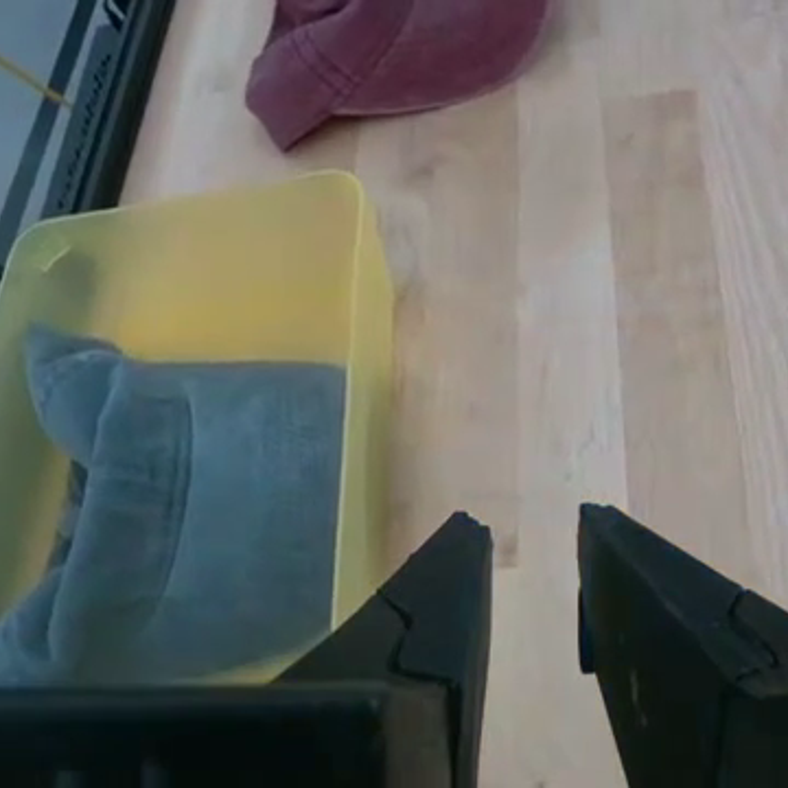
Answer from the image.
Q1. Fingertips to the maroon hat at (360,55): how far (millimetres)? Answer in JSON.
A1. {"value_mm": 351}

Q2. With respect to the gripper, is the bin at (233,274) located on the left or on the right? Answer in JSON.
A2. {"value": "left"}

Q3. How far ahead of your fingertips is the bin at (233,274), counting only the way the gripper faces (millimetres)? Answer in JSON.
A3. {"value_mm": 269}

